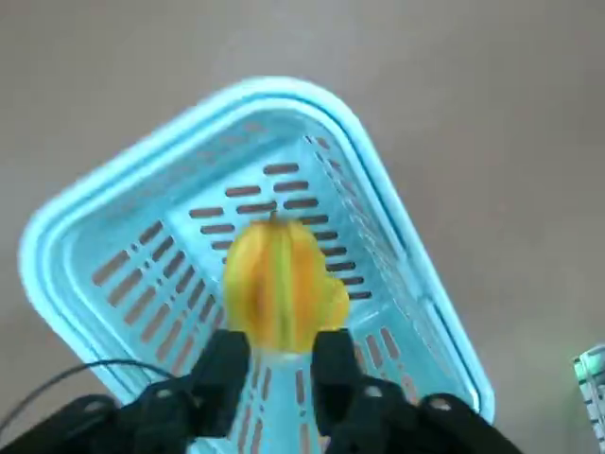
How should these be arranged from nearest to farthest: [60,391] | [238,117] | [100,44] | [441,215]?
[238,117] < [100,44] < [441,215] < [60,391]

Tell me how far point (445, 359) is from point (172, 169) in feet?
0.79

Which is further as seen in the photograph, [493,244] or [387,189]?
[493,244]

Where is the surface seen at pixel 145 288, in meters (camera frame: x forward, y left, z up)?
(0.308, 0.135, -0.048)

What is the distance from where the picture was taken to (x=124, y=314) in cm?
27.3

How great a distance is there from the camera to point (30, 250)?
21.3 cm

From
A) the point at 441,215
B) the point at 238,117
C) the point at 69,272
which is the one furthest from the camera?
the point at 441,215

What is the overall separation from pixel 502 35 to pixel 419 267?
275 millimetres

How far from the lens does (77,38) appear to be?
0.34m

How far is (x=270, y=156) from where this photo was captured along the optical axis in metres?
0.38

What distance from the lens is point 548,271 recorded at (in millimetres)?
444

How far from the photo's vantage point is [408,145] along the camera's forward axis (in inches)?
15.22

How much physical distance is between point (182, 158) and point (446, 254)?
32.9 centimetres

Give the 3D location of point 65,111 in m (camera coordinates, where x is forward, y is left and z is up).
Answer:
(0.361, 0.239, 0.119)

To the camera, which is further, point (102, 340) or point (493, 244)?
point (493, 244)

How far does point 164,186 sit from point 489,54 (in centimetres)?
33.5

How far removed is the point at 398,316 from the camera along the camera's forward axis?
0.42 meters

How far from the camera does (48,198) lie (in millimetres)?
387

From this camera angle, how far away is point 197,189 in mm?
385

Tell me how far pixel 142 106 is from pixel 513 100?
0.38 metres

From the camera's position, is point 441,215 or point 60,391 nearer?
point 441,215

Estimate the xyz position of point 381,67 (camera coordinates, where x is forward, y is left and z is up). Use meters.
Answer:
(0.361, -0.075, 0.162)

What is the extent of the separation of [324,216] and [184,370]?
0.676 ft
